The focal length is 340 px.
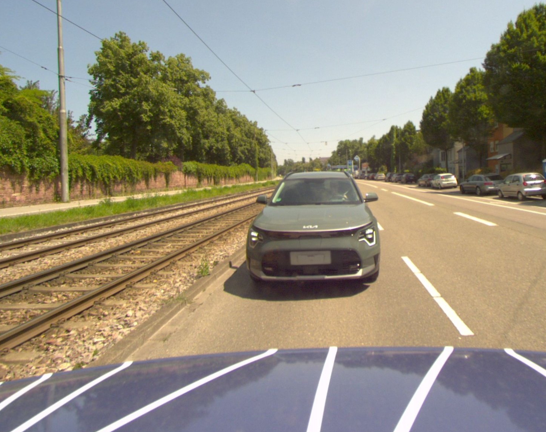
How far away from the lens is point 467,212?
1196 centimetres

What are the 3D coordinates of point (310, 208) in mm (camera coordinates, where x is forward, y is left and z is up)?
(7276, -868, 159)

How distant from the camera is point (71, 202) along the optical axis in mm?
21610

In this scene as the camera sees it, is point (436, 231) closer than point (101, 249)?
Yes

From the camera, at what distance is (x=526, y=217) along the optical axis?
10.8 meters

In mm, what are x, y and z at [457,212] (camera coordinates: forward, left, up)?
(12007, -7045, 91)

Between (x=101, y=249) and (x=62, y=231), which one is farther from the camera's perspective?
(x=62, y=231)

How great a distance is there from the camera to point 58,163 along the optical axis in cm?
2021

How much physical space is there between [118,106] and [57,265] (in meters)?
29.8

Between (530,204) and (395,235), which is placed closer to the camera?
(395,235)

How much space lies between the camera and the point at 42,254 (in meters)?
9.37

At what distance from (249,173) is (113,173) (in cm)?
4285

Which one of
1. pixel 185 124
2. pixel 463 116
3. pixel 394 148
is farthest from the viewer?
pixel 394 148

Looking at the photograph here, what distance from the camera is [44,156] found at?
65.2 ft

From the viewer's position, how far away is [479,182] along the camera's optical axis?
71.0 ft

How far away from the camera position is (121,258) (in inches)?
320

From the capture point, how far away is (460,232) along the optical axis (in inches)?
328

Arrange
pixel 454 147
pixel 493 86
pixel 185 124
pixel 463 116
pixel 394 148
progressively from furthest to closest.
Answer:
pixel 394 148, pixel 454 147, pixel 185 124, pixel 463 116, pixel 493 86

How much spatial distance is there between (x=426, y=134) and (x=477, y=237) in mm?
40519

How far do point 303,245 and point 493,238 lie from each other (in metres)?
5.84

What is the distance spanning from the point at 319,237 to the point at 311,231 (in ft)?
0.48

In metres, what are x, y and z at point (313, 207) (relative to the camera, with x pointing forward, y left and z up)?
(7.21, -0.91, 0.19)

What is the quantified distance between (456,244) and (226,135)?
52025 millimetres
